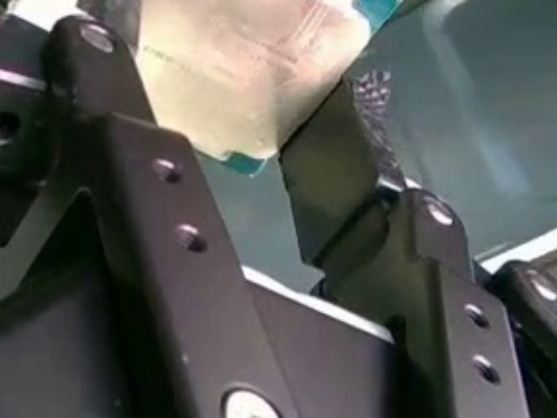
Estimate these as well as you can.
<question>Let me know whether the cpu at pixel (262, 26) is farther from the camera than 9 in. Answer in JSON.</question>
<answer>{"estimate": false}</answer>
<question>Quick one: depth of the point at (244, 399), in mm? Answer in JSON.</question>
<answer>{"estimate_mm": 66}</answer>
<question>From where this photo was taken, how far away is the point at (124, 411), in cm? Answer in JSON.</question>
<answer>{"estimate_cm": 7}</answer>
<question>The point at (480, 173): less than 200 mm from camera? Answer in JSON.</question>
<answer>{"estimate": false}</answer>
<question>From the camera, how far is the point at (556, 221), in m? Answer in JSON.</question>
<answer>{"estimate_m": 0.23}</answer>
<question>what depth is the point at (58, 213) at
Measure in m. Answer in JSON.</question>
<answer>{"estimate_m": 0.09}</answer>
